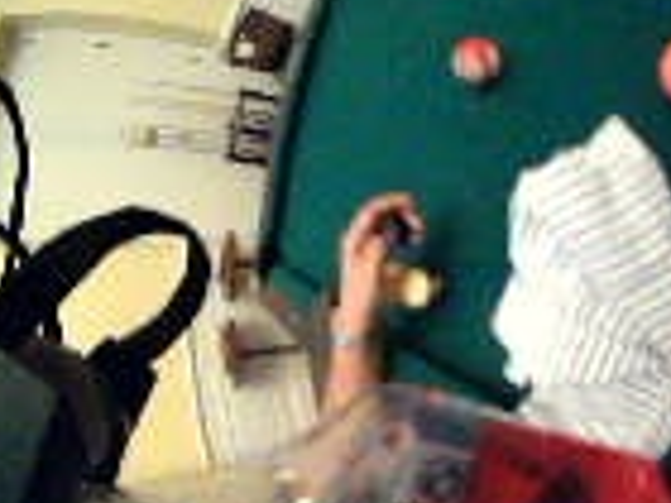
> What is the distance between the camera and pixel column 625, row 246? Roughly is fine. Reply in plain English.
0.23 m or so.
> Find the distance between pixel column 443, row 356 and the camera. Roughly is fine. Reply in plain English.
I'd say 0.47 m.
> Give me the direct distance from pixel column 548, row 246 to pixel column 639, row 174. Roughly is fine. Reply in plain English.
Best guess: 0.10 m.
> For this photo, is pixel column 548, row 246 or pixel column 515, row 308 closer to the camera? Reply in plain English.
Pixel column 548, row 246 is the nearer one.
> If I drew a straight line from pixel column 443, row 356 to pixel column 515, row 308, how long would it be? Roughly is fine. Reply in plain English.
0.15 m or so.
> Distance from camera to pixel column 572, row 31: does it exceed 0.5 m? Reply YES or NO.
NO
